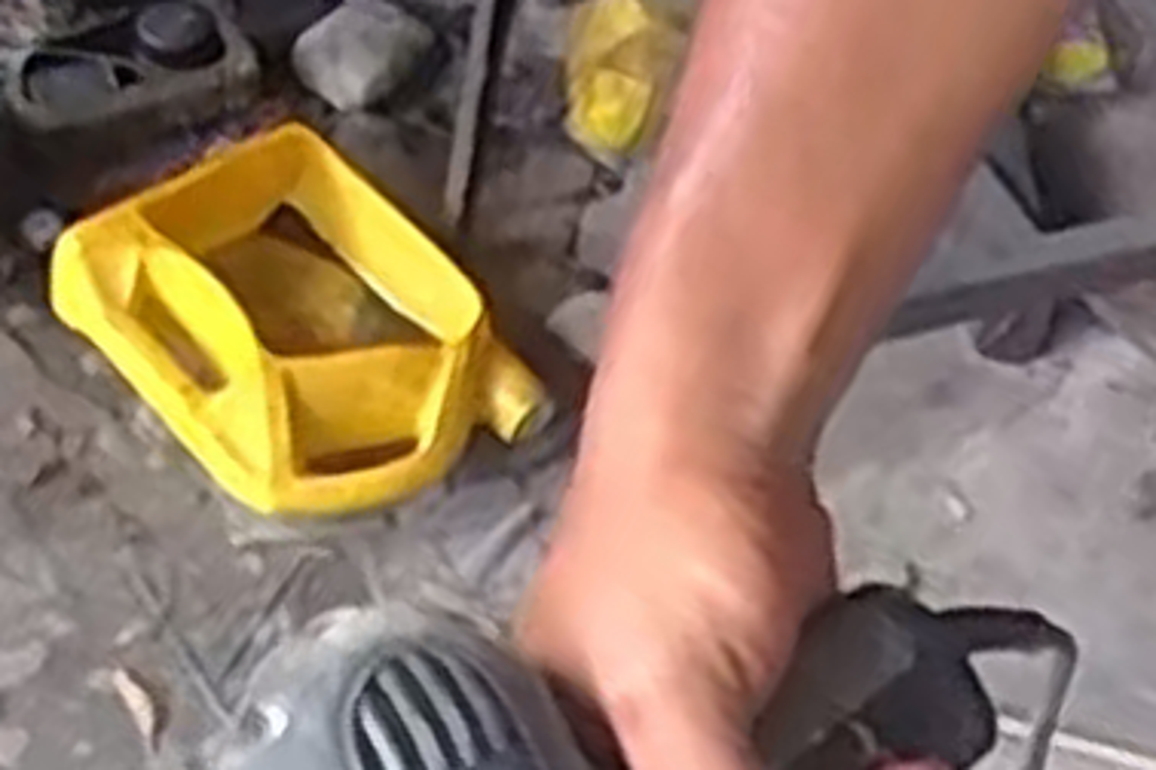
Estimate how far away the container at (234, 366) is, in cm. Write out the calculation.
Opposite edges: (149, 185), (432, 487)
Real size ~ 28.2 cm
Apparent size = sqrt((432 - 149)**2 + (487 - 185)**2) = 414 px
Focal length ~ 2100 px
Distance = focal length * real size / apparent size = 2100 * 28.2 / 414 = 143.0 cm
